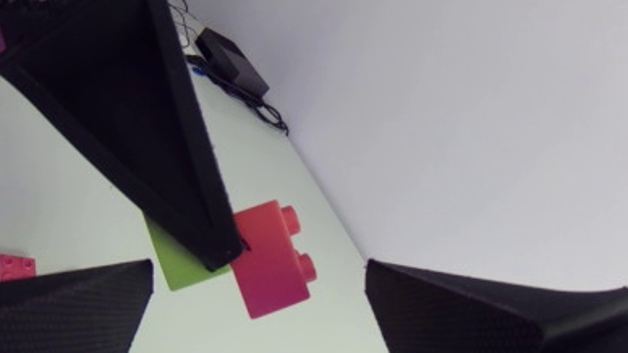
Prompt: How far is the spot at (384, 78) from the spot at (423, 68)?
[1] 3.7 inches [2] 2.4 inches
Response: 1

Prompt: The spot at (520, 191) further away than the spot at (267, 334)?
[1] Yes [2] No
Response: 1

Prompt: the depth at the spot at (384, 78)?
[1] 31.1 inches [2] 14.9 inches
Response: 1

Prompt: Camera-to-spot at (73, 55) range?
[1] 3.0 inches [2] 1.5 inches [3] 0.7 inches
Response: 1

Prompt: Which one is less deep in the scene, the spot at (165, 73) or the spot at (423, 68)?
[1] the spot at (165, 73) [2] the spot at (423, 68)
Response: 1

